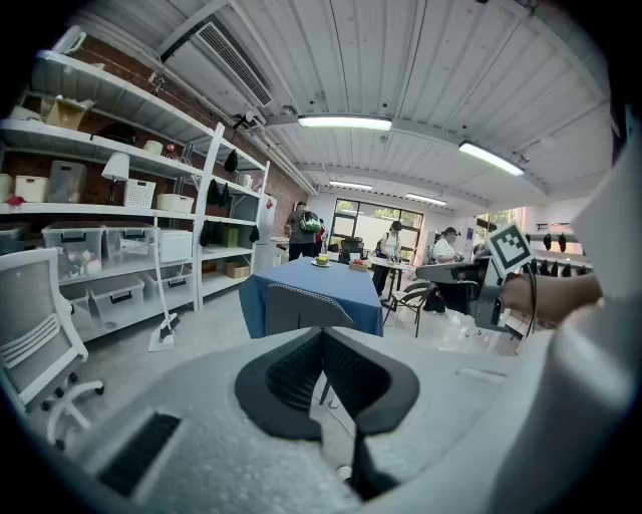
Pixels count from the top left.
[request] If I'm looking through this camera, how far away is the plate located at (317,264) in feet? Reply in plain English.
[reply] From the viewpoint of this photo, the plate located at (317,264) is 3.7ft away.
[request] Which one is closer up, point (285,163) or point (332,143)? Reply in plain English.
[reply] Out of point (285,163) and point (332,143), closest to the camera is point (332,143).
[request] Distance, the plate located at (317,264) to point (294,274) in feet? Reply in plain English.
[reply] Measured point to point, the plate located at (317,264) and point (294,274) are 1.1ft apart.
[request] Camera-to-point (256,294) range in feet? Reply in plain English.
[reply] Point (256,294) appears at a camera distance of 2.2ft.
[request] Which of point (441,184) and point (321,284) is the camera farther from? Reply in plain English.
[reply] Of point (441,184) and point (321,284), the one farther from the camera is point (441,184).
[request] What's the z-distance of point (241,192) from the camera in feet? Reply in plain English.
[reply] Point (241,192) sits 6.2ft from the camera.
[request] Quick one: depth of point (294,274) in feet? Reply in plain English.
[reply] Point (294,274) sits 2.7ft from the camera.
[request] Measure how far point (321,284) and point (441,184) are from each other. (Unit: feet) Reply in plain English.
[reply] The distance from point (321,284) to point (441,184) is 14.5ft.
